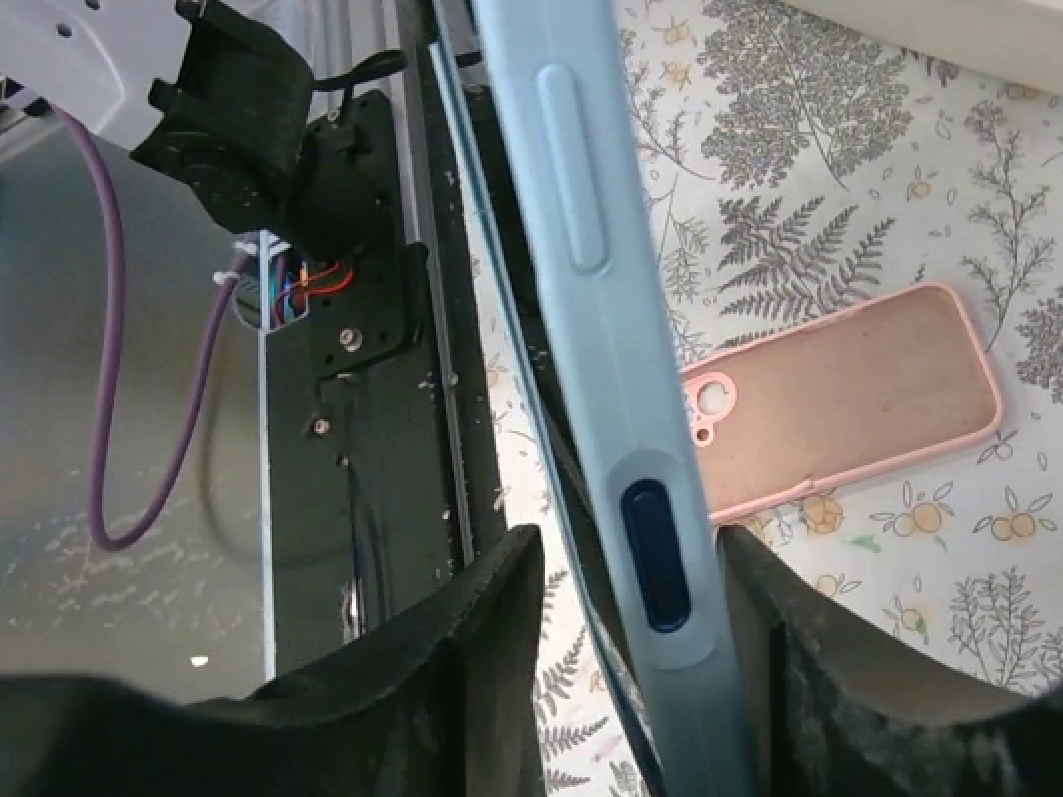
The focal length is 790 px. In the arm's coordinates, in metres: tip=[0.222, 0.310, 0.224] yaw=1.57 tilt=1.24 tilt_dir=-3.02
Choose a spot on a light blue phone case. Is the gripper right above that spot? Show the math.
Light blue phone case: pixel (547, 27)
Where the gripper would land: (803, 647)
Gap right in the picture ≈ 0.029 m (as if seen from straight overhead; perspective puts the point's pixel left of the landing spot)
Gap up in the picture ≈ 0.025 m
Picture right, in the arm's axes = (cos(yaw), sin(yaw)) = (cos(1.57), sin(1.57)) = (0.001, 1.000)
Picture up, in the arm's axes = (-sin(yaw), cos(yaw)) = (-1.000, 0.001)
Move = gap right * picture right + gap up * picture up = 0.029 * (0.001, 1.000) + 0.025 * (-1.000, 0.001) = (-0.025, 0.029) m
New position = tip + move = (0.222, 0.310) + (-0.025, 0.029) = (0.197, 0.339) m
Length of the move = sqrt((-0.025)^2 + 0.029^2) = 0.038 m
Lined up (within 0.02 m)? 0.038 >= 0.02, so no
